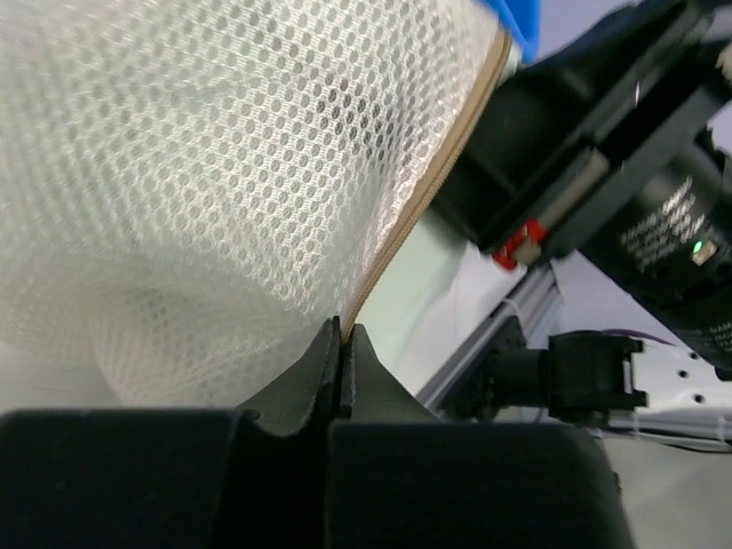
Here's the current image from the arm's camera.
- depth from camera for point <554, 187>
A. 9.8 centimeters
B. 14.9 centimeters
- B. 14.9 centimeters
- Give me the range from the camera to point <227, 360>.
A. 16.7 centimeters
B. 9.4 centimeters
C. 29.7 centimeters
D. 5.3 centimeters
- A. 16.7 centimeters
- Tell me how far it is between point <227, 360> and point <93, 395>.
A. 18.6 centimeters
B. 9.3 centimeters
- B. 9.3 centimeters
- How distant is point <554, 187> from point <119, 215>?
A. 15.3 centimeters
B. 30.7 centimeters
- A. 15.3 centimeters
